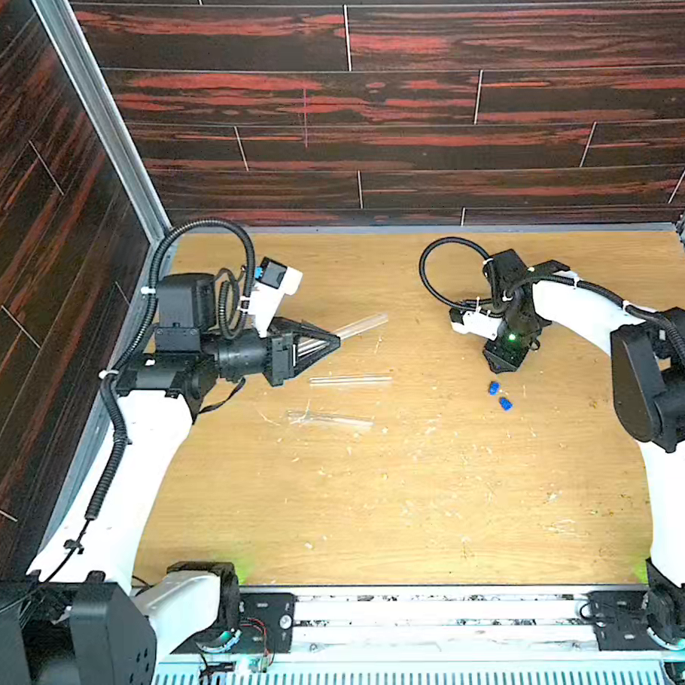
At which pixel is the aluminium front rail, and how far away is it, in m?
(374, 635), 0.751 m
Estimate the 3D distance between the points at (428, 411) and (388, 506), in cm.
17.3
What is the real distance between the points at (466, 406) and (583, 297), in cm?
35.1
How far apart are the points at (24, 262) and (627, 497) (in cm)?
98.3
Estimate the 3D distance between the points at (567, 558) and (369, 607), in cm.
29.5
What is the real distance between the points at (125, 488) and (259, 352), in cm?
22.7
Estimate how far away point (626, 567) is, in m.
0.797
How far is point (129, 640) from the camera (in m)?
0.410
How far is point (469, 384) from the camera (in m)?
0.982
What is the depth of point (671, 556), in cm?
64.5
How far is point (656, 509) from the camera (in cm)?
64.5
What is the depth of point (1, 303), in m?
0.773
